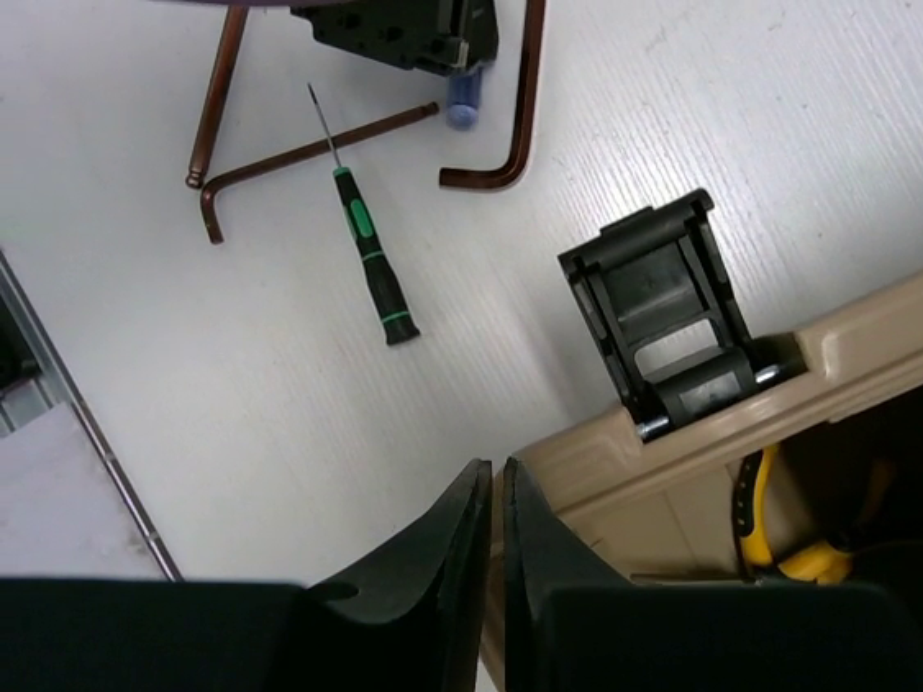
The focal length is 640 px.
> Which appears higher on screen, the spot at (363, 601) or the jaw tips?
The jaw tips
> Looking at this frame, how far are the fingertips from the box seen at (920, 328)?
About 12.1 cm
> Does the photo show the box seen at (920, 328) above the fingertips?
Yes
